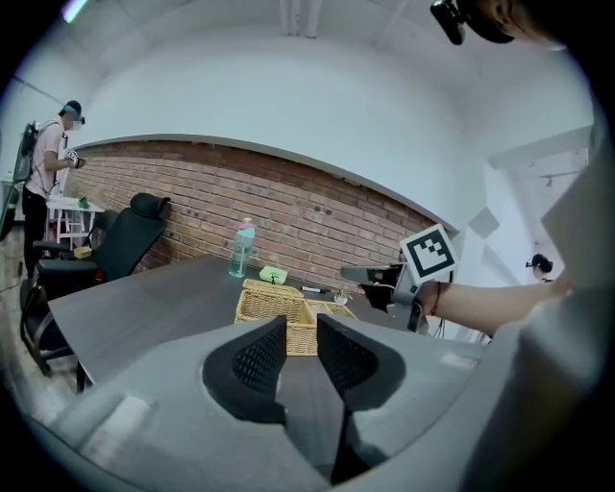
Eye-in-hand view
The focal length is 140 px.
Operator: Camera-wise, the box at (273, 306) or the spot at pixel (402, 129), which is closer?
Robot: The box at (273, 306), I think.
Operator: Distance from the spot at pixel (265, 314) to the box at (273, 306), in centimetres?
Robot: About 3.5 centimetres apart.
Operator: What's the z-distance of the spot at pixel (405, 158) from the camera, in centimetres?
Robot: Looks like 74.7 centimetres.
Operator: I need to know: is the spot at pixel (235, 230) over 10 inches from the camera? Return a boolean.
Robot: True
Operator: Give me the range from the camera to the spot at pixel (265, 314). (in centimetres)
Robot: That's 38.3 centimetres.
